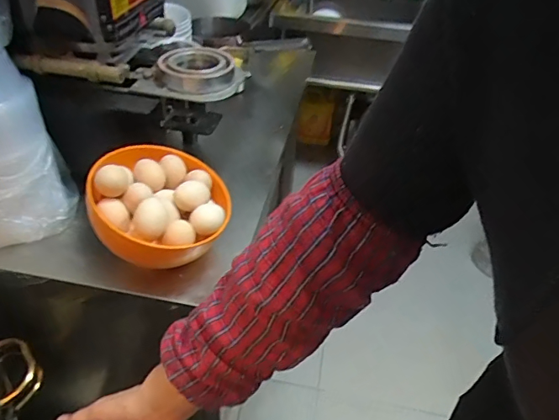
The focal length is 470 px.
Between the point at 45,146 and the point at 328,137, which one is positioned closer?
the point at 45,146

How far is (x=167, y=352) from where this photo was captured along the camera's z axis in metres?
0.441

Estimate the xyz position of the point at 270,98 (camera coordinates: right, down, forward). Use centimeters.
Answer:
(-2.4, -28.4, 120.3)

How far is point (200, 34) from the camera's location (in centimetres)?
125.9

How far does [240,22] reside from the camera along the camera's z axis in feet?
4.933

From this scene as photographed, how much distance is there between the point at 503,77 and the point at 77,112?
68.0cm

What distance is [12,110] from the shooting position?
0.628 m

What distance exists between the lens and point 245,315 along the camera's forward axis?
395 millimetres

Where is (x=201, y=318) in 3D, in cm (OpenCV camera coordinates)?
(-7.0, 9.7, 41.8)

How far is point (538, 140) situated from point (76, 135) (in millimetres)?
730

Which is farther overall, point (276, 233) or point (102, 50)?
point (102, 50)

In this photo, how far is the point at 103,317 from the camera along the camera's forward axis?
854mm

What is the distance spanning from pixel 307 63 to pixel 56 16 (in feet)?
2.744

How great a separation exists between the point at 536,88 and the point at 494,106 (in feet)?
0.070

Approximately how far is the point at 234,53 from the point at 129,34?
21.36 inches

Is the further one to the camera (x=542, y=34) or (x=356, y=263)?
(x=356, y=263)

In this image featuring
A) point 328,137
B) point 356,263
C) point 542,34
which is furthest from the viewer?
point 328,137

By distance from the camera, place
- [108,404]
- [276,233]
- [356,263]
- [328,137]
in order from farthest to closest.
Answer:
[328,137] → [108,404] → [276,233] → [356,263]

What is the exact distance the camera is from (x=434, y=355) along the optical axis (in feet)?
4.527

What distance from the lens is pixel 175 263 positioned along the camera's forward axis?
24.96 inches

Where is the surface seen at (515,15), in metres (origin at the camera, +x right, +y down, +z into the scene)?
(0.108, -0.089, 0.218)

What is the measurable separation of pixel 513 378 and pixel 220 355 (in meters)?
0.234

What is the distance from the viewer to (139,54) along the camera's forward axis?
0.783m
